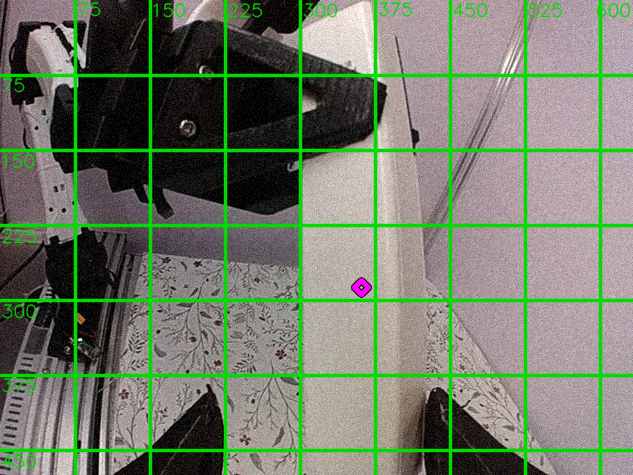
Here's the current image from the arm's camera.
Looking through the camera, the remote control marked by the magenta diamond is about 8.3 cm away.
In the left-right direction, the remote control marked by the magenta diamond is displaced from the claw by 0.9 cm to the right.
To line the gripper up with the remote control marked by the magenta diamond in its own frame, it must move 4.0 cm up.
